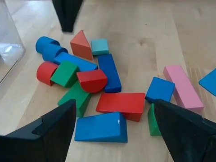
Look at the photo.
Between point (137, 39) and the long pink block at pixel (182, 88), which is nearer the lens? long pink block at pixel (182, 88)
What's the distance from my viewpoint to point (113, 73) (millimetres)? 223
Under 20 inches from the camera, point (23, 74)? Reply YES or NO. YES.
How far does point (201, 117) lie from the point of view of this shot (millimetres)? 77
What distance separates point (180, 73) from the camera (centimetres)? 22.1
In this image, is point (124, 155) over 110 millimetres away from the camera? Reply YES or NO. YES.
